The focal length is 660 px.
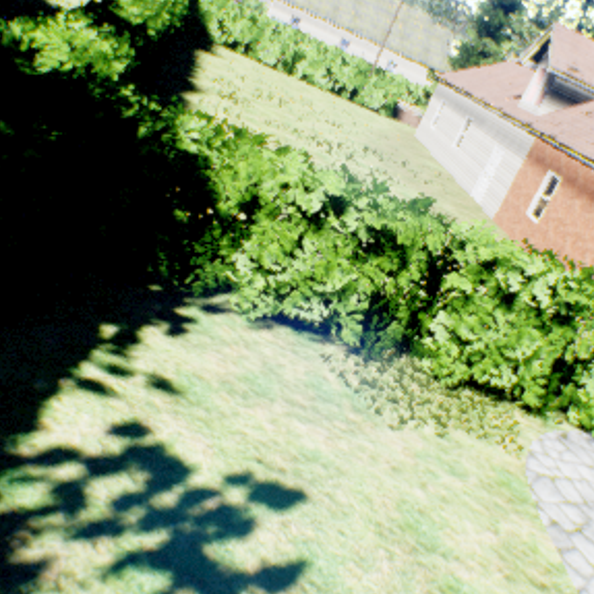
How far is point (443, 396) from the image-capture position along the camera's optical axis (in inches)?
365

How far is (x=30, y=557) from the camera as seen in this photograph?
4874 millimetres

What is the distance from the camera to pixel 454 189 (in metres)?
25.7

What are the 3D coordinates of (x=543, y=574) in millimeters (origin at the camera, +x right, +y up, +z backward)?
(2528, -2800, -6754)

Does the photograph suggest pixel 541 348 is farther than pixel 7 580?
Yes

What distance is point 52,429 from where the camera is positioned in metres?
6.03

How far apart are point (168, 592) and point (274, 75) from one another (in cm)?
3335

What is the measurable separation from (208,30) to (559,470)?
110 ft

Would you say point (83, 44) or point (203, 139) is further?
point (83, 44)

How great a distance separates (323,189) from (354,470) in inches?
134

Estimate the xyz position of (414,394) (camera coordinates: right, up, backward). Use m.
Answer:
(1.64, -1.30, -9.06)

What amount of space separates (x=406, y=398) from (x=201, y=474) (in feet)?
11.6

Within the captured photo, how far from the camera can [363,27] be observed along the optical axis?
61.3m

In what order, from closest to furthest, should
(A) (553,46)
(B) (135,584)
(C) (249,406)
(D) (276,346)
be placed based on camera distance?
(B) (135,584) → (C) (249,406) → (D) (276,346) → (A) (553,46)

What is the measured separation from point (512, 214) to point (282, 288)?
15.2 m

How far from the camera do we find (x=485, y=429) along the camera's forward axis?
901 cm

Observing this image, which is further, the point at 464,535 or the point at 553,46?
the point at 553,46

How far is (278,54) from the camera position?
121ft

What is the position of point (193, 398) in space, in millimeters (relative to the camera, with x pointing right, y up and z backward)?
(-1059, -1036, -7172)

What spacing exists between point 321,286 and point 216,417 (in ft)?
8.18

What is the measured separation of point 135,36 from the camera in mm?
13177

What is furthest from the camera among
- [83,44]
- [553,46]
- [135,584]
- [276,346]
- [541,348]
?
[553,46]

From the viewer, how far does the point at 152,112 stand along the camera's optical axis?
25.6 feet
